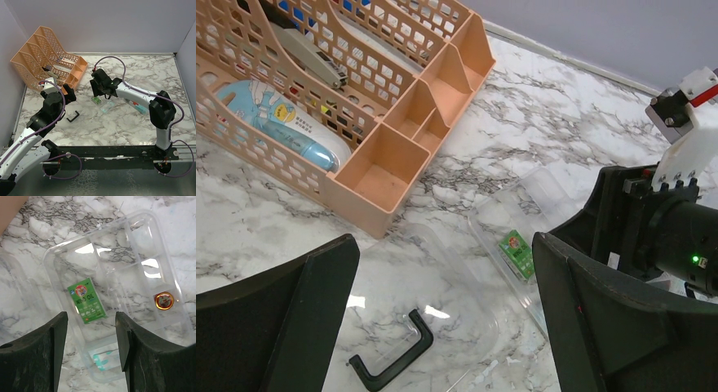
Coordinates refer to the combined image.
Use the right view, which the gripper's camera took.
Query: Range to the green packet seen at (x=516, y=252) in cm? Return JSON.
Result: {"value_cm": 39.8}
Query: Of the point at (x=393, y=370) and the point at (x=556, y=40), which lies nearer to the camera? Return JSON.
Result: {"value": "point at (x=393, y=370)"}
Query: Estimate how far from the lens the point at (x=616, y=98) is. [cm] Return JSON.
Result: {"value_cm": 63.0}
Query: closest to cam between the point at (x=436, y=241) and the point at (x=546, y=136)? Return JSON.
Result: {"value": "point at (x=436, y=241)"}
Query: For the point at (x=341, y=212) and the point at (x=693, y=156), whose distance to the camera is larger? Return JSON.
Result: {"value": "point at (x=341, y=212)"}
